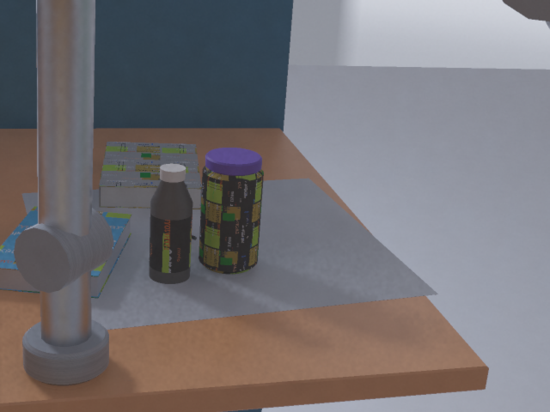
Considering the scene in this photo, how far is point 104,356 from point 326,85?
4652 millimetres

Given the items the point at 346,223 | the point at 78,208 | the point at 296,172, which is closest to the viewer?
the point at 78,208

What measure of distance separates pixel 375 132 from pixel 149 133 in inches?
116.38

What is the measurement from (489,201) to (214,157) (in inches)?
108.27

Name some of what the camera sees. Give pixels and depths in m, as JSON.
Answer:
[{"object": "jar", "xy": [230, 210], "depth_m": 1.063}, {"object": "bottle", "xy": [170, 227], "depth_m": 1.036}]

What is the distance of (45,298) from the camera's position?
83.1 centimetres

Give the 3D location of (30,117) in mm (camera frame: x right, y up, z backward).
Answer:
(-450, 164, -1620)

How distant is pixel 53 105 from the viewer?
2.489 ft

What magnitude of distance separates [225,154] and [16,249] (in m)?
0.338

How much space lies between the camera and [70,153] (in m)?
0.776

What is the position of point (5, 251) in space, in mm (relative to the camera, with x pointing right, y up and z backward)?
(-321, -55, -1049)

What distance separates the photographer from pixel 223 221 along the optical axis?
1.069 m

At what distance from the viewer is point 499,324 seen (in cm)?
262.6

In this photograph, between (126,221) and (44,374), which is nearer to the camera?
(44,374)

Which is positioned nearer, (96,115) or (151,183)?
(151,183)

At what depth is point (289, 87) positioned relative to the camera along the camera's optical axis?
5.292m

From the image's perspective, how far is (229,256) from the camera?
1.085 m

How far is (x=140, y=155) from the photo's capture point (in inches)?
55.44
